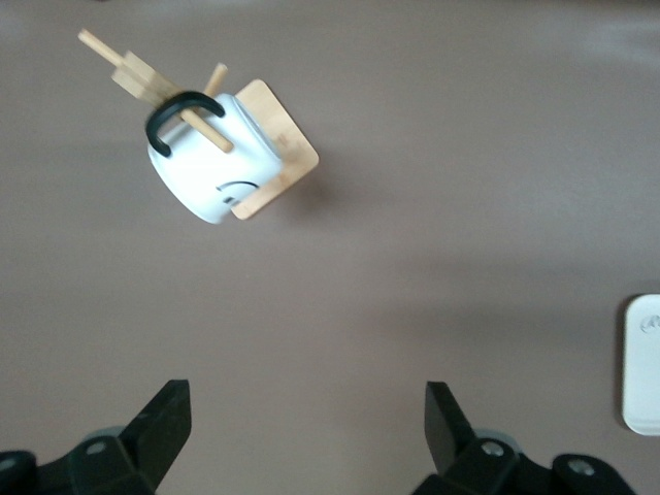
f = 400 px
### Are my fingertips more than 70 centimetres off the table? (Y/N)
N

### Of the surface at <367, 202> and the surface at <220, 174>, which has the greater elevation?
the surface at <220, 174>

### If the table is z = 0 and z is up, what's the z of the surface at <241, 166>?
30.0 centimetres

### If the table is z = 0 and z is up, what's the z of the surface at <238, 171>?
29.9 centimetres

